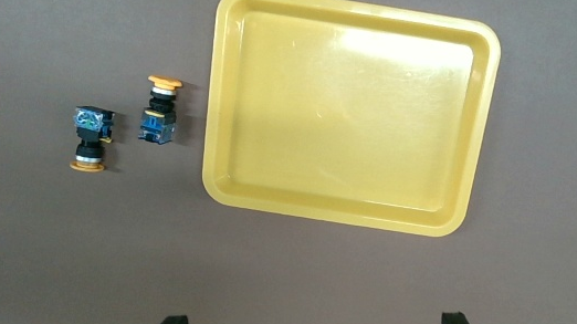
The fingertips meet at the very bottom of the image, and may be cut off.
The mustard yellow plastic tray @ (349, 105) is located 0.39 m from the end effector's fingertips.
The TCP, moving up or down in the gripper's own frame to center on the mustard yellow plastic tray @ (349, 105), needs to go 0.09 m up.
